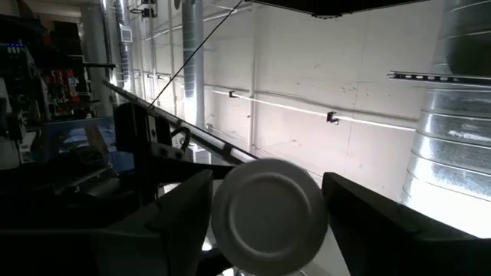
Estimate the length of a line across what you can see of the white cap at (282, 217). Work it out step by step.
Actual size: about 4.4 cm
Opposite edges: (211, 217), (327, 217)
Apparent size = 327 - 211 = 116 px
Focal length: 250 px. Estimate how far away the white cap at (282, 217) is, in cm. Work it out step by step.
Distance from the camera = focal length * actual size / apparent size = 250 * 4.4 / 116 = 9.5 cm
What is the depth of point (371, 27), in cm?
180.2
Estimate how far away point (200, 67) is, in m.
3.227
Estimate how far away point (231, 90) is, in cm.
321.8
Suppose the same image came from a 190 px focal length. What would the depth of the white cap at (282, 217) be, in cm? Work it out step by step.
Distance from the camera = focal length * actual size / apparent size = 190 * 4.4 / 116 = 7.2 cm
